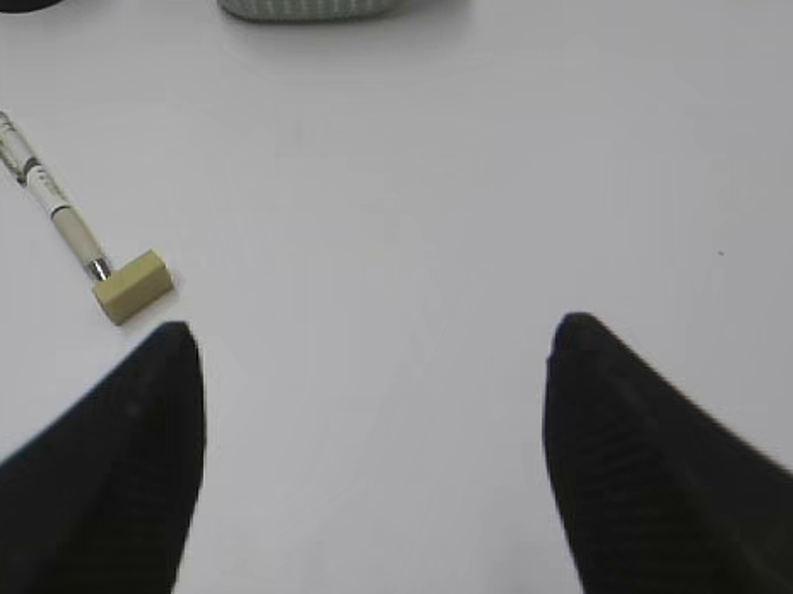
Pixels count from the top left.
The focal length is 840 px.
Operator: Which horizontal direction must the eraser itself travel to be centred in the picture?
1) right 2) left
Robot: 1
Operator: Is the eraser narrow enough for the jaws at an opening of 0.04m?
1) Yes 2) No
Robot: 1
